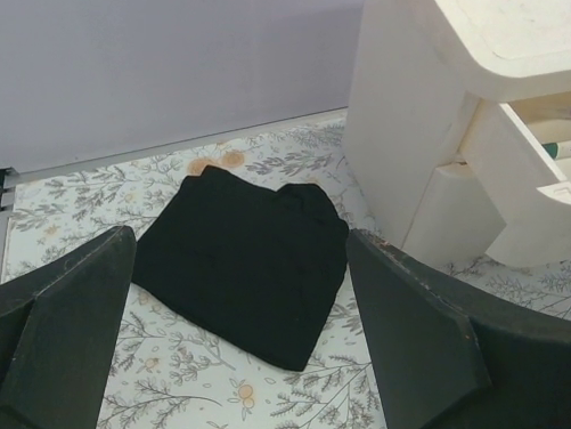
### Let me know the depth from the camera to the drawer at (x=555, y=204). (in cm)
24 cm.

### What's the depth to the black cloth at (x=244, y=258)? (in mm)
463 mm.

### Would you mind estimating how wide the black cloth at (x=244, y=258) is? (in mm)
210 mm.

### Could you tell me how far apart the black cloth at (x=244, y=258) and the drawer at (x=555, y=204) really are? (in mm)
286 mm.

